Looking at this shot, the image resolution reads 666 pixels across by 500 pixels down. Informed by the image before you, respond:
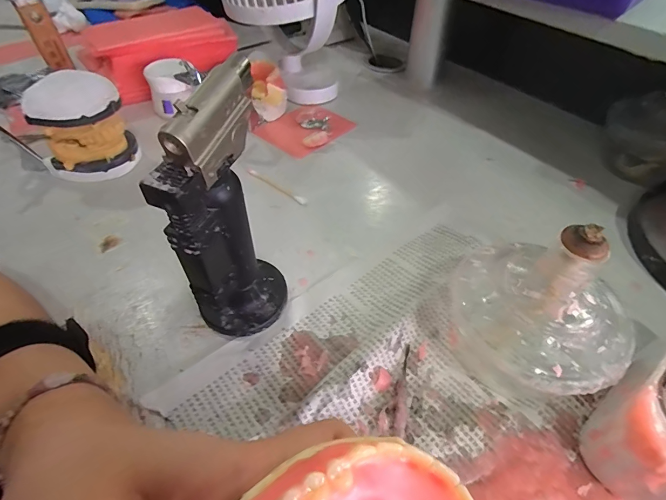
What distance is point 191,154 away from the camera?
15.2 centimetres

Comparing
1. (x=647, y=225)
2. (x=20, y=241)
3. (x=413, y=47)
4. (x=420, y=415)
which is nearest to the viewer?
(x=420, y=415)

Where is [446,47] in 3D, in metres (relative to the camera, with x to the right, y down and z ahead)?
(0.146, -0.260, 0.478)

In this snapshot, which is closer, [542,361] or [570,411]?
[542,361]

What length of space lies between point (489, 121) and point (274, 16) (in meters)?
0.32

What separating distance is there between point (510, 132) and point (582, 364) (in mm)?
450

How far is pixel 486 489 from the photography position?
19.1 cm

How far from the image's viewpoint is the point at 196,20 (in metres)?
0.49

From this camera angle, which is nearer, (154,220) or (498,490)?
(498,490)

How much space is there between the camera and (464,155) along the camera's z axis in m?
0.39

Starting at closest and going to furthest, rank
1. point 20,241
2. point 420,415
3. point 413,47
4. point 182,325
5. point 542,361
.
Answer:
point 542,361 → point 420,415 → point 182,325 → point 20,241 → point 413,47

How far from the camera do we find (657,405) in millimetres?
171

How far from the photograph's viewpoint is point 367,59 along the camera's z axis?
1.811 feet

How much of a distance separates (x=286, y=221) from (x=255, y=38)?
1.306ft

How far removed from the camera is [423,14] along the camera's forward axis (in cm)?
45.6

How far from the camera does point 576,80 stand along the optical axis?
0.54m

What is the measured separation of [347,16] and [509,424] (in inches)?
24.58

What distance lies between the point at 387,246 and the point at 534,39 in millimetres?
417

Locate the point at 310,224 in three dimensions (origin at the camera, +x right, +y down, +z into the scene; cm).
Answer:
(-1.9, -2.2, 31.9)

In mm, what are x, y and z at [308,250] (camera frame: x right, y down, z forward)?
(-20, 1, 300)

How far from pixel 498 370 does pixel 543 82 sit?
524 mm

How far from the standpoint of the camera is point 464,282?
213 mm

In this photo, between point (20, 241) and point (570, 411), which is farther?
point (20, 241)
